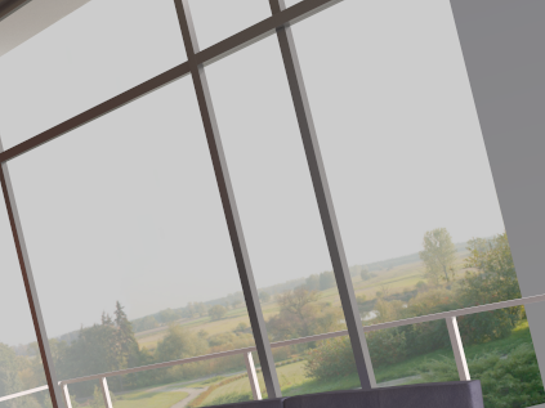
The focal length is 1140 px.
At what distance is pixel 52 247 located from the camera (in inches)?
927

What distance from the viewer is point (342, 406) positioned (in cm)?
403

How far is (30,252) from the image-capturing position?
77.0ft

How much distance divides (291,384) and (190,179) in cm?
477

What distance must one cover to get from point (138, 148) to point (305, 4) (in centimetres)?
1963

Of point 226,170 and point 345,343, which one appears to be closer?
point 226,170

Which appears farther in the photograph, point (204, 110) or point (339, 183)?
point (339, 183)

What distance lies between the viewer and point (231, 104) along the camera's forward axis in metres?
24.2

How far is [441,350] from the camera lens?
24.1 meters

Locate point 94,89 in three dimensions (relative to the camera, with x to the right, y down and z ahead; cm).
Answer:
(-373, -240, 2394)

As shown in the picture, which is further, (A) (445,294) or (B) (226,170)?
(A) (445,294)

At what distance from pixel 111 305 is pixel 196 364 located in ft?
7.09

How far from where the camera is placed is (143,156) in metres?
23.9

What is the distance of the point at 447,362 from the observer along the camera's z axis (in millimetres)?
24112

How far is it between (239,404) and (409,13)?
21053 mm

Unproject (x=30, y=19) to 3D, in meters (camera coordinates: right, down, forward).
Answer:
(-1.37, -1.05, 6.47)

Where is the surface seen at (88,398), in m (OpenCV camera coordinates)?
(-3.82, 4.04, 23.32)

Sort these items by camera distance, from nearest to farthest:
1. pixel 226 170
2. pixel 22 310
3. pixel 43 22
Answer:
pixel 226 170, pixel 43 22, pixel 22 310

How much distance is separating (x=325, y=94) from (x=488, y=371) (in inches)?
264

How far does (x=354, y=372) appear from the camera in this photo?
78.4ft

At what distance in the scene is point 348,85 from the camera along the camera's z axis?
963 inches

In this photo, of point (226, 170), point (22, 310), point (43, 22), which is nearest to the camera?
point (226, 170)

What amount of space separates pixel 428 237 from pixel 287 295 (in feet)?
10.4
